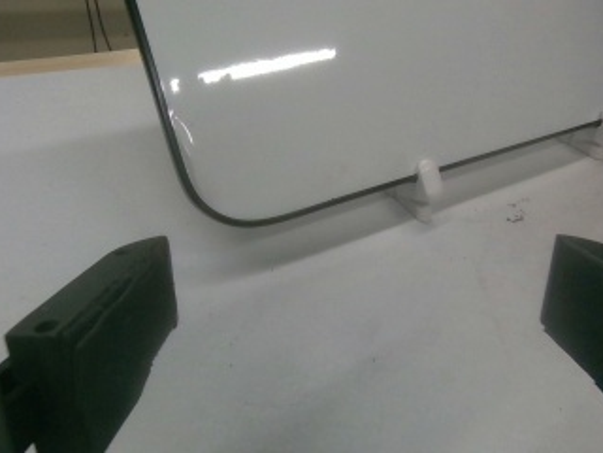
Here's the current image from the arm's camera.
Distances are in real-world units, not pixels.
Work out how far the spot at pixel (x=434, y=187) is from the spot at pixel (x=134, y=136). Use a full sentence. The spot at pixel (x=434, y=187) and the spot at pixel (x=134, y=136) sit about 20.0 cm from each other.
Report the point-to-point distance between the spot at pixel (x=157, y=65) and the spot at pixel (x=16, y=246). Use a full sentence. Measured in 3D, the distance from the spot at pixel (x=157, y=65) to the spot at pixel (x=16, y=246) is 11.8 cm.
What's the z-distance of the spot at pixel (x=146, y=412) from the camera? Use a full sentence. The distance from the camera to the spot at pixel (x=146, y=412) is 15.1 cm.
